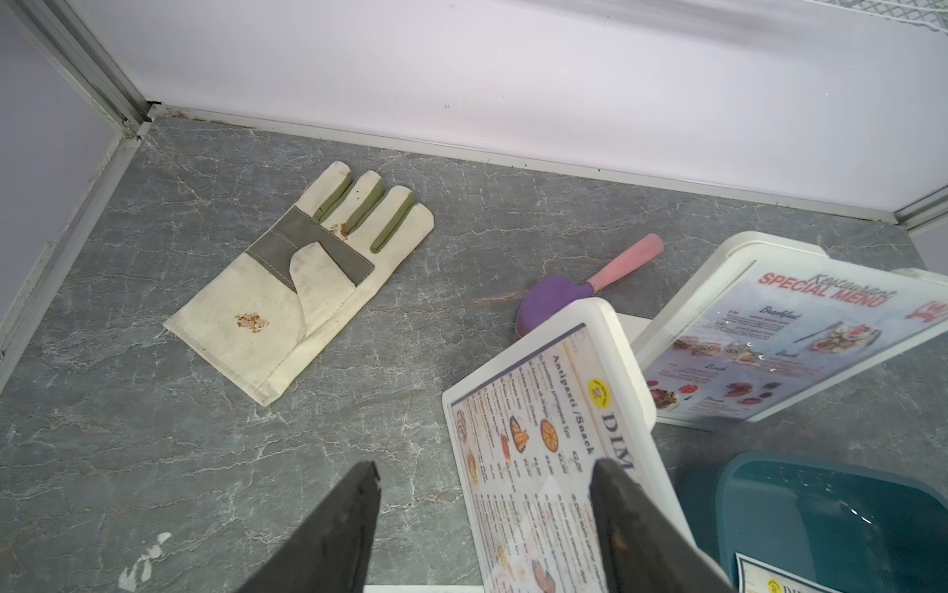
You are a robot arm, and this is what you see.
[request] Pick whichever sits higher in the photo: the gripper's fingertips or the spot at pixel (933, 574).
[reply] the gripper's fingertips
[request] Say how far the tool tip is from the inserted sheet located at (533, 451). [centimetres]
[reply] roughly 13.0 centimeters
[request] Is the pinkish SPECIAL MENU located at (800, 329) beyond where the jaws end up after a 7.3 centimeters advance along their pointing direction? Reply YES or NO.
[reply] YES
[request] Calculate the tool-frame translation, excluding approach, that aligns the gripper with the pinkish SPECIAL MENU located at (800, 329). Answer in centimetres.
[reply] right by 22.3 centimeters; down by 3.7 centimeters
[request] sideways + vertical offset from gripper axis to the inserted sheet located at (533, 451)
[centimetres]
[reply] right by 3.6 centimeters; down by 9.2 centimeters
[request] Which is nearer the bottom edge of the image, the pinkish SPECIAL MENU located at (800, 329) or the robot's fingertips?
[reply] the robot's fingertips
